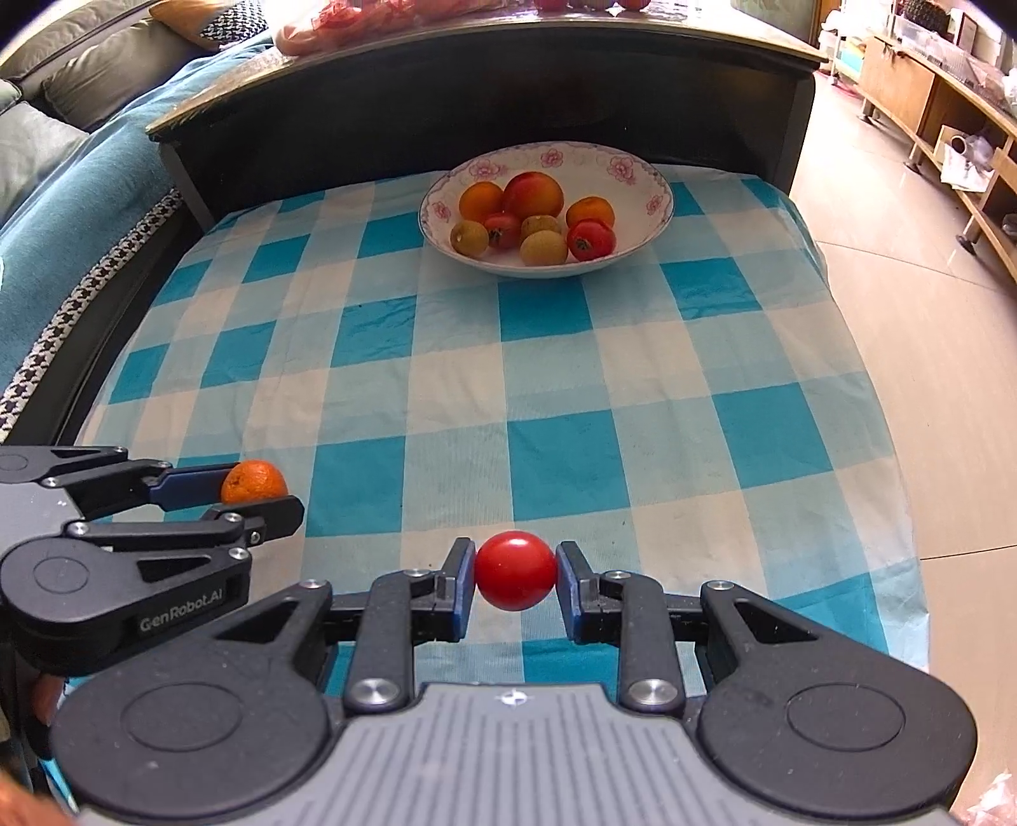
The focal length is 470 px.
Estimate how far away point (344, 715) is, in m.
0.053
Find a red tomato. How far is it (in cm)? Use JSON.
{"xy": [515, 570], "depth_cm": 13.0}
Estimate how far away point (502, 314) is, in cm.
29.2
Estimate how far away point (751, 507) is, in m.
0.205
